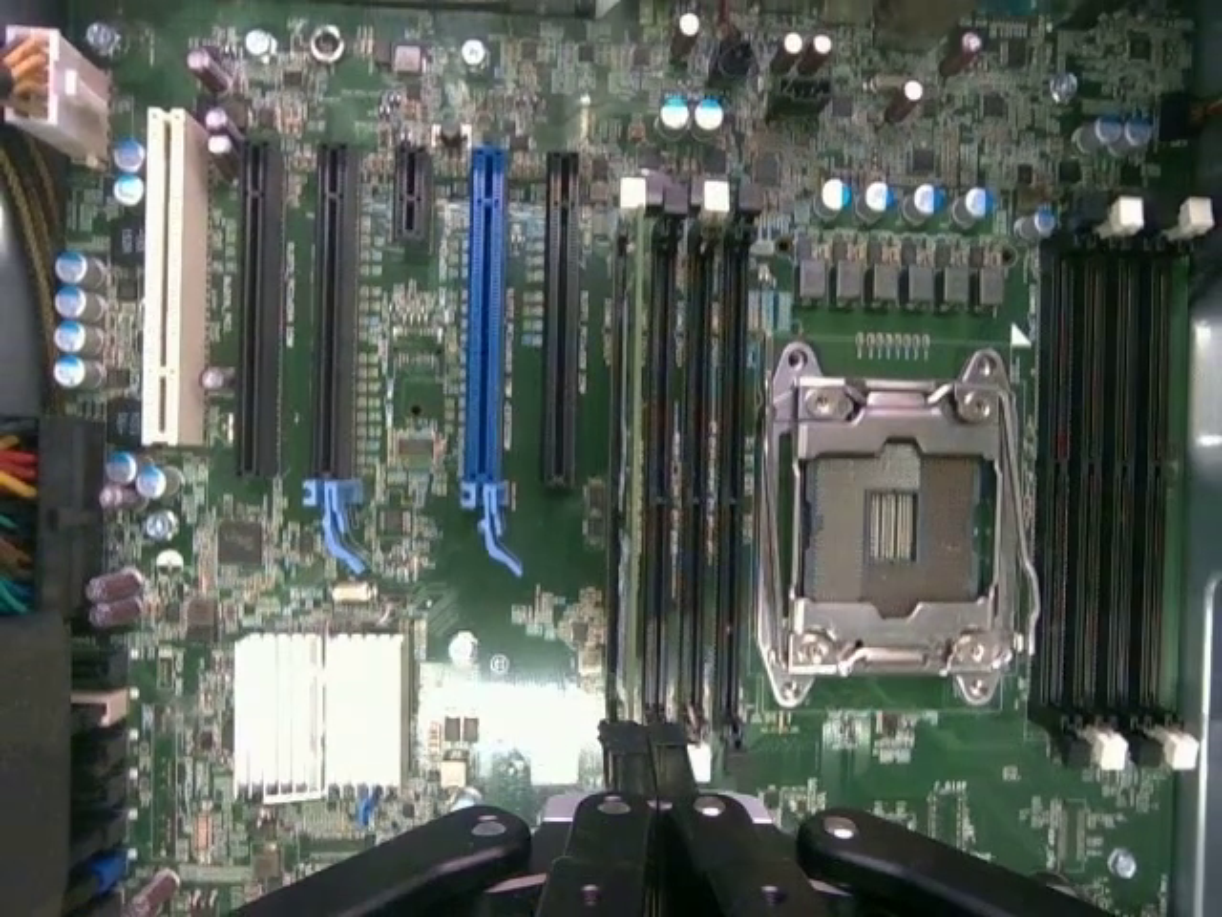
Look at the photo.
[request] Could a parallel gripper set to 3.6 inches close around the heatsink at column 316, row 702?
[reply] Yes
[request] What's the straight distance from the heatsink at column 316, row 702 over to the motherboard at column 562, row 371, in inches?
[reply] Approximately 4.4 inches
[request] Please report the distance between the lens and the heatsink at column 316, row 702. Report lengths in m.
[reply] Approximately 0.201 metres
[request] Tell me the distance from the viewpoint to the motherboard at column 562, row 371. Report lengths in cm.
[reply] Approximately 21.0 centimetres
